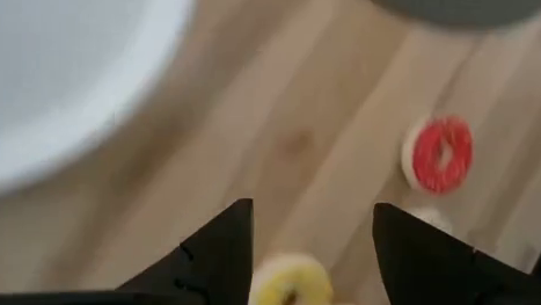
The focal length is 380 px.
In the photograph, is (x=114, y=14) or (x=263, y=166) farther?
(x=263, y=166)

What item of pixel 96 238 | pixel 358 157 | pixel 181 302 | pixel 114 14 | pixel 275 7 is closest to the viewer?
pixel 181 302

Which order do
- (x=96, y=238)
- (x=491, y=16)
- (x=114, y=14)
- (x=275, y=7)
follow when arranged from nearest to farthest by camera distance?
(x=114, y=14) → (x=96, y=238) → (x=275, y=7) → (x=491, y=16)

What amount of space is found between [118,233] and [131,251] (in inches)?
0.42

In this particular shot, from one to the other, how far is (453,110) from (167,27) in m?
0.22

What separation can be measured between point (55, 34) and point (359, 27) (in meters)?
0.17

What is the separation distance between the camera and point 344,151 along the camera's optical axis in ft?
0.77

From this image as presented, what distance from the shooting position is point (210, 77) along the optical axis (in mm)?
188

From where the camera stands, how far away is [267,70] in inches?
7.96

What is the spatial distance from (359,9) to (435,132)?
106mm

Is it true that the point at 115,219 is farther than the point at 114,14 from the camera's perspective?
Yes

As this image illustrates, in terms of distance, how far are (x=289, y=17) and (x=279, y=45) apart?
1.7 cm

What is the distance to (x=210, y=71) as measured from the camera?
0.615 ft

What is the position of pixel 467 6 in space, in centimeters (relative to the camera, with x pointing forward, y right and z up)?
(27.7, 14.9, 11.1)

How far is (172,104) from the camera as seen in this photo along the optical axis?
180 millimetres

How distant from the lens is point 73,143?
0.472 ft

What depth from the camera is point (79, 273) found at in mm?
169

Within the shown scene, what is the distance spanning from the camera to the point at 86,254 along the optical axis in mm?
170

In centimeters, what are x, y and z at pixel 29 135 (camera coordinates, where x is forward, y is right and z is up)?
(13.7, -8.7, 0.6)

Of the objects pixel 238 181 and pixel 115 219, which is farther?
pixel 238 181

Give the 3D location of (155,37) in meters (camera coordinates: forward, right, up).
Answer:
(0.160, -0.048, 0.048)

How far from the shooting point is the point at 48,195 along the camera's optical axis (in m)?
0.16
